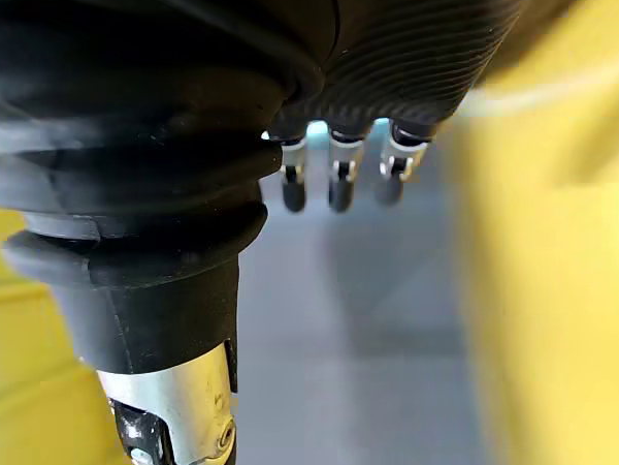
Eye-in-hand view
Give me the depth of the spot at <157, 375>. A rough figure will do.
approximately 7 cm
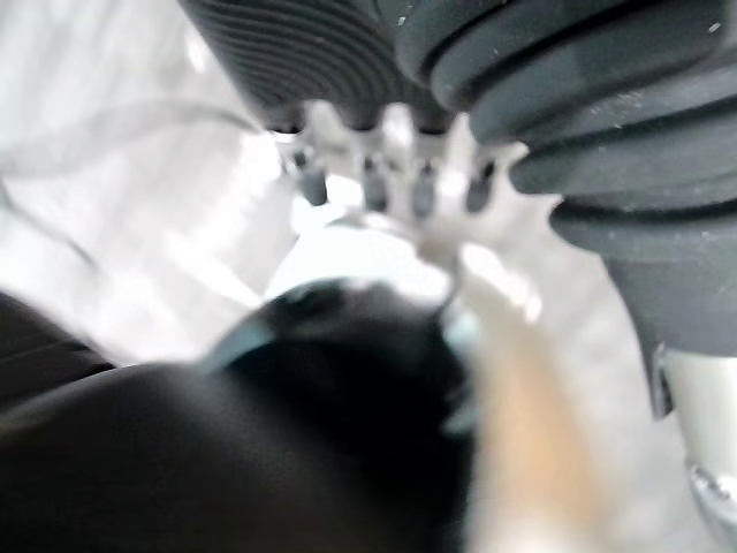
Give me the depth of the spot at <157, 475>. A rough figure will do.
approximately 6 cm
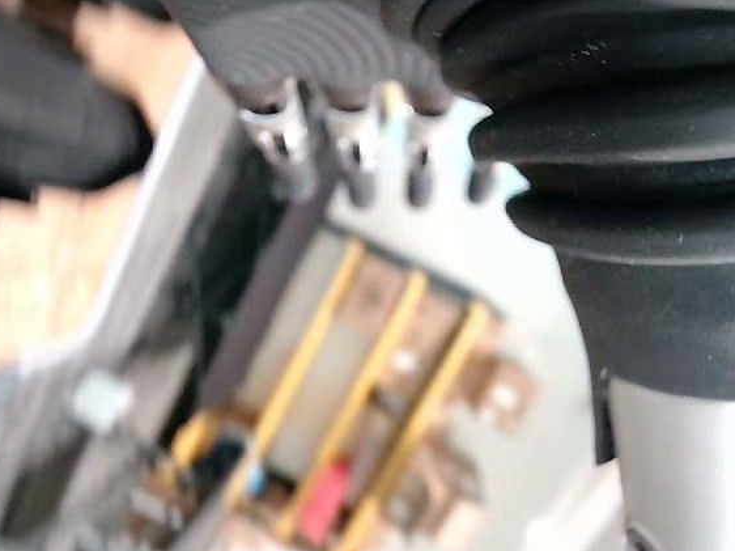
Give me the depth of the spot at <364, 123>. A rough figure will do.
approximately 12 cm
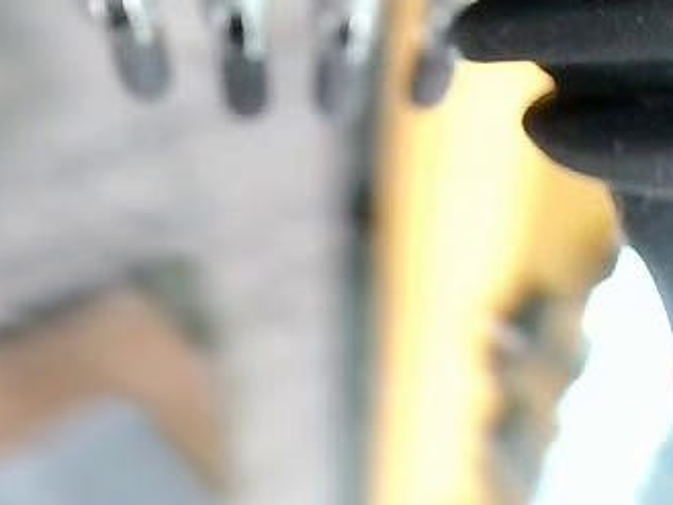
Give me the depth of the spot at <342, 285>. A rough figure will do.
approximately 93 cm
